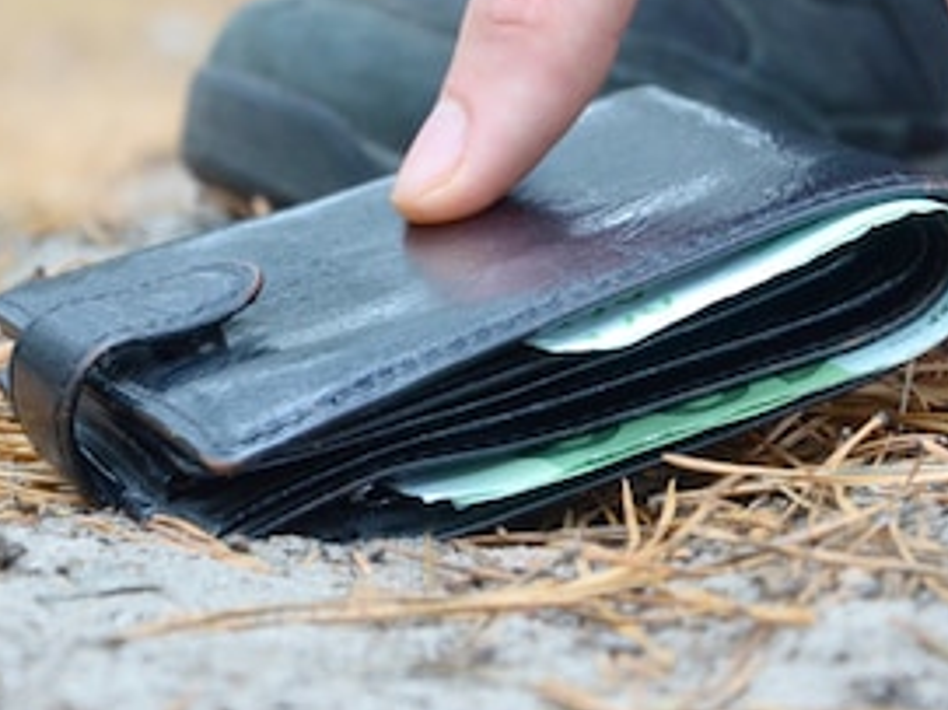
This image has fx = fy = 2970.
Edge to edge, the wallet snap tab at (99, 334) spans 0.9 inches.
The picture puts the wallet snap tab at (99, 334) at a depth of 12.8 inches.
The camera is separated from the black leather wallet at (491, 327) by 12.6 inches.
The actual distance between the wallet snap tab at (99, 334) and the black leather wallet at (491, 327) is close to 1.7 inches.
